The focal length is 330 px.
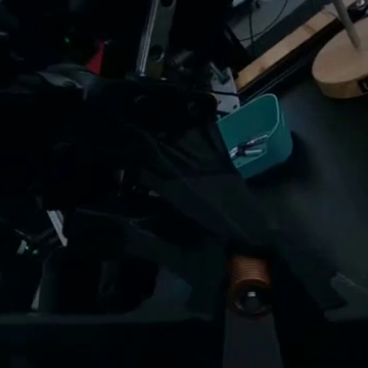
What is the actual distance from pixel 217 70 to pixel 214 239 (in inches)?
27.00

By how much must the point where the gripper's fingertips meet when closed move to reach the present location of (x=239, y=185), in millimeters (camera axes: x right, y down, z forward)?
(1, -18, 9)

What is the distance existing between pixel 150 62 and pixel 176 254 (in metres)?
0.08

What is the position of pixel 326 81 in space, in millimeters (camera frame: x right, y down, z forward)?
(199, -143, 448)

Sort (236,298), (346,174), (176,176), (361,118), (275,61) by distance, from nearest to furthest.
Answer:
1. (236,298)
2. (176,176)
3. (346,174)
4. (361,118)
5. (275,61)

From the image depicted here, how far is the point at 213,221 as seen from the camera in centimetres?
10.2

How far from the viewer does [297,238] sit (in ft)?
1.21

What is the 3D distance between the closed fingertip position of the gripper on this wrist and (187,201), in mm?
22

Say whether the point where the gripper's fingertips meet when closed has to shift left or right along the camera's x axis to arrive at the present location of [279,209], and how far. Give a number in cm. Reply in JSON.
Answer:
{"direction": "right", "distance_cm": 10.2}

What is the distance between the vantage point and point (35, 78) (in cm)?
13.2

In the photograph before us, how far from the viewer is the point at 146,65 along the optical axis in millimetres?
133

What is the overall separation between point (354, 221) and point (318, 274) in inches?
11.83

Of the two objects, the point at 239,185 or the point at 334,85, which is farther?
the point at 334,85

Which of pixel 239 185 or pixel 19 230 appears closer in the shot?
pixel 239 185

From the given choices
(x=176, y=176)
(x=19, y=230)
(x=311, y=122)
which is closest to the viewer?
(x=176, y=176)

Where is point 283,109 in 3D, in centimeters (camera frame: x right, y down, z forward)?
(16.5, -12.4, 53.7)

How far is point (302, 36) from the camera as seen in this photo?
637 mm

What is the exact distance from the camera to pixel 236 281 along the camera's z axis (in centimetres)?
8.5

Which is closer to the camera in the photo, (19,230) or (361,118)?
(361,118)

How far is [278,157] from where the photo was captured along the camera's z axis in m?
0.45

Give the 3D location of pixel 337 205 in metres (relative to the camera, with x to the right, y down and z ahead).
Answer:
(0.170, 0.024, 0.357)

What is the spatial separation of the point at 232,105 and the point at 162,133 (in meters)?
0.51

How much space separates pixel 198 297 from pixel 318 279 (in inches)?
1.03

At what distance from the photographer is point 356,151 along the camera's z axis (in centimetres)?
38.2

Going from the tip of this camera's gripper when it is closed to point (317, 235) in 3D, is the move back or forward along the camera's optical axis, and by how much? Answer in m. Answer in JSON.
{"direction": "forward", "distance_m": 0.243}

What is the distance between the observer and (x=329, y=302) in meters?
0.06

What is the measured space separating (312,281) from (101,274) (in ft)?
0.40
